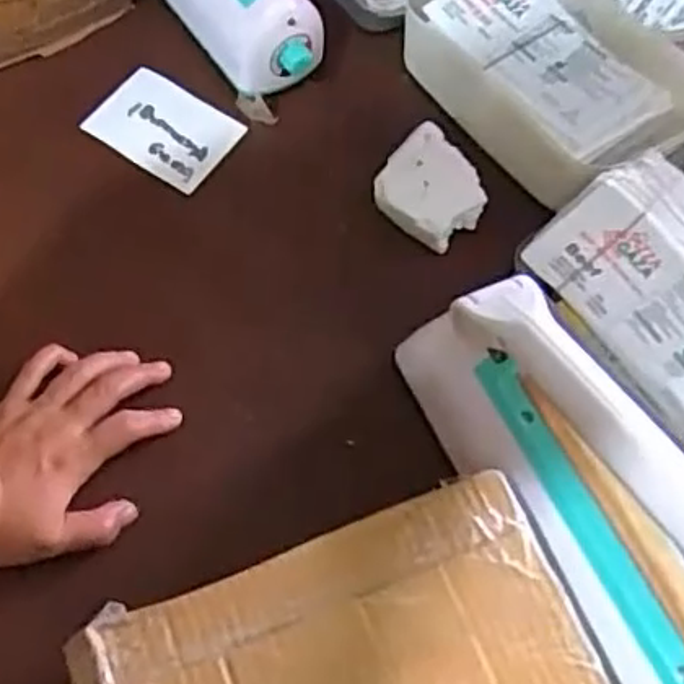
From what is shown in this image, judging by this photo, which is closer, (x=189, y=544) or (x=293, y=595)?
(x=293, y=595)

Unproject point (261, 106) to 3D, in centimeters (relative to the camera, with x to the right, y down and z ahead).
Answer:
(-6.0, -17.6, 66.9)

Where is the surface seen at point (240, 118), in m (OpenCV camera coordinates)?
(-0.076, -0.169, 0.673)

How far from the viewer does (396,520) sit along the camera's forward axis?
482 millimetres

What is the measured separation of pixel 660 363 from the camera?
1.918 ft

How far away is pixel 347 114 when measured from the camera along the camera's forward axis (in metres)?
0.673

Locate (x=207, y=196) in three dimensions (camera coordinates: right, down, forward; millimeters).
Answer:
(-95, -103, 635)

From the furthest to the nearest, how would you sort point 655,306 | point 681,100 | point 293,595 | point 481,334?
point 681,100, point 655,306, point 481,334, point 293,595

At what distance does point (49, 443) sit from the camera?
51.9cm

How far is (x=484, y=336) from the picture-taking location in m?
0.513

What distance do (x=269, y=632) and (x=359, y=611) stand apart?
0.043 m

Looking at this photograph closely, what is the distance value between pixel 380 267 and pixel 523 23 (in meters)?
0.208

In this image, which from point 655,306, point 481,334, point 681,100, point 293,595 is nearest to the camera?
point 293,595

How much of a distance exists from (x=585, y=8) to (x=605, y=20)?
0.017 metres

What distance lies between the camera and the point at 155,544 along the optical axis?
57.4cm

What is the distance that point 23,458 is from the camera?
1.687 feet

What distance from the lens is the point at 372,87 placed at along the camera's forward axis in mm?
690

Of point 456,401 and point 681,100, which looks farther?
point 681,100

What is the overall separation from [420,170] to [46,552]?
33.7 cm

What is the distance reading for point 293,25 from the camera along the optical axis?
0.625m

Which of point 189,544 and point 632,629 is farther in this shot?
point 189,544

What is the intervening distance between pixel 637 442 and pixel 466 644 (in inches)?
4.82

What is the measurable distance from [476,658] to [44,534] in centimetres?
22.9
